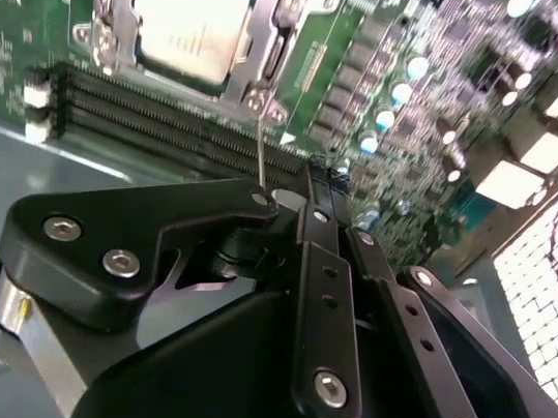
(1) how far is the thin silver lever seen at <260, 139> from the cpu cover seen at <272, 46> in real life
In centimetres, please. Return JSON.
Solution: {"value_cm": 4.7}
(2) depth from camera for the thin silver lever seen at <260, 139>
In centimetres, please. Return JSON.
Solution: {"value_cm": 20.5}
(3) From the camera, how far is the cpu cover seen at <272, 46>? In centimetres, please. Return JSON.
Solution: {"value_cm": 17.2}
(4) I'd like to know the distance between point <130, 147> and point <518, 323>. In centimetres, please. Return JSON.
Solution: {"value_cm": 20.0}
